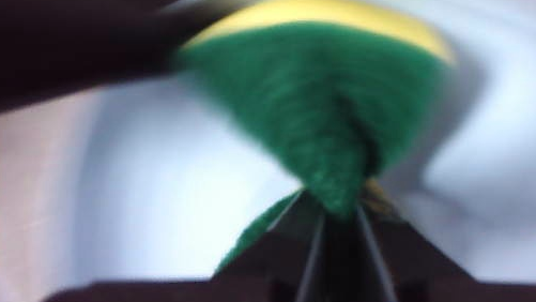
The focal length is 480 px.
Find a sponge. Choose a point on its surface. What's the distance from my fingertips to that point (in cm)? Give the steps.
Where the fingertips would meet: pixel (339, 187), depth ≈ 13.4 cm
Sponge: pixel (333, 79), depth ≈ 13.6 cm
Ahead = object depth - fingertip depth = 13.6 - 13.4 = 0.2 cm
Right of the fingertips ≈ -0.2 cm
Down from the fingertips ≈ -3.0 cm
Total distance = √(ahead² + right² + down²) = √(0.2² + (-0.2)² + (-3.0)²) = 3.0 cm
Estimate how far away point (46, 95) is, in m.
0.156
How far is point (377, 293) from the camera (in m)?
0.086
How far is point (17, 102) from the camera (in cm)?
15.2
